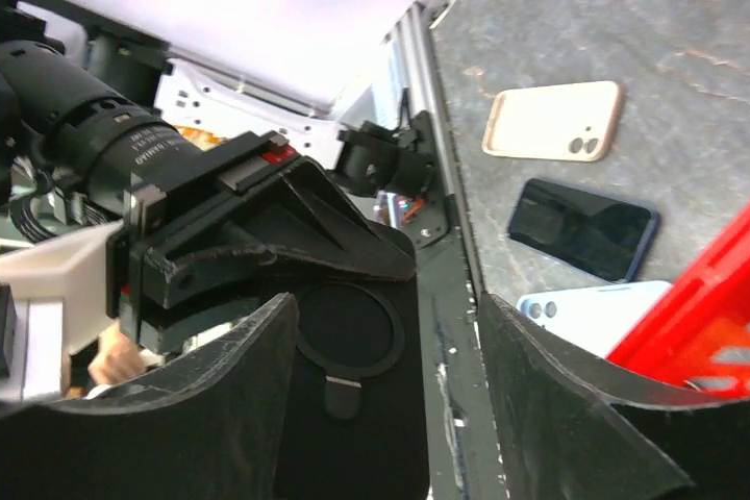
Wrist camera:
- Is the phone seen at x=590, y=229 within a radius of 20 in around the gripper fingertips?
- Yes
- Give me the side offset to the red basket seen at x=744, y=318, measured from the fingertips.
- 11.1 cm right
